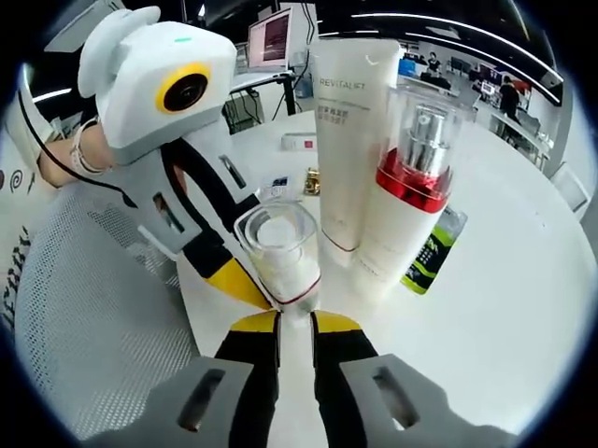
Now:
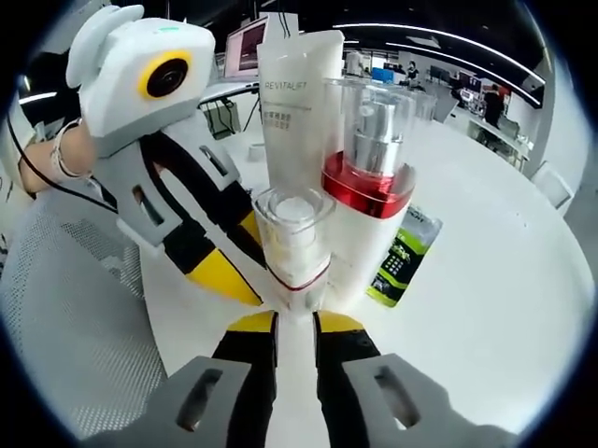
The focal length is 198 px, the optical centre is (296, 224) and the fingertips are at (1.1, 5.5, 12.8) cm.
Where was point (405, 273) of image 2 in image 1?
[434, 263]
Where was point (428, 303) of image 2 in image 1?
[452, 293]
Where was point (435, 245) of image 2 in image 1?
[461, 239]
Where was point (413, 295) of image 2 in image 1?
[439, 285]
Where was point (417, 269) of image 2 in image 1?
[444, 260]
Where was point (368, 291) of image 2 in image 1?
[402, 279]
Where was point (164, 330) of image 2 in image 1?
[197, 314]
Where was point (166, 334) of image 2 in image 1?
[199, 317]
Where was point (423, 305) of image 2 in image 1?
[447, 295]
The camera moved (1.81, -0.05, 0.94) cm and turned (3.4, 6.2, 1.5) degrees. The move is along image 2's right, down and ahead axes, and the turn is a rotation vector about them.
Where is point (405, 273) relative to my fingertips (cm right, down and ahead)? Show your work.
Match in image 1: (434, 263)
Lens distortion: too large to triangulate
Estimated depth ≈ 17.5 cm
Right of the camera ≈ 11.2 cm
Down from the camera ≈ 5.0 cm
From the fingertips = (right, down, depth) - fingertips = (11.2, 5.0, 17.5) - (1.1, 5.5, 12.8) = (10.1, -0.5, 4.7) cm
Would the fingertips close on that exact spot? no
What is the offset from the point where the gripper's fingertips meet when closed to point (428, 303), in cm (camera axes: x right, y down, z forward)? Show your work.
Match in image 1: (452, 293)
Lens distortion: too large to triangulate
Estimated depth ≈ 15.1 cm
Right of the camera ≈ 12.9 cm
Down from the camera ≈ 7.8 cm
From the fingertips = (right, down, depth) - fingertips = (12.9, 7.8, 15.1) - (1.1, 5.5, 12.8) = (11.8, 2.3, 2.3) cm
Would the fingertips close on that exact spot? no
